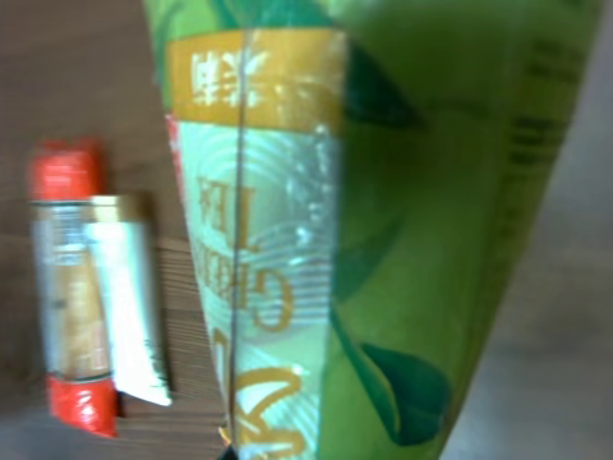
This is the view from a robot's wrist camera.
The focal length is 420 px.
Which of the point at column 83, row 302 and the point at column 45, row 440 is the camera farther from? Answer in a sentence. The more distant is the point at column 45, row 440.
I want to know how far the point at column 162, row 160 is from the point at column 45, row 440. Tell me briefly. ~39.2 centimeters
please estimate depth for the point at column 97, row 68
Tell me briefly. Approximately 43.3 centimeters.
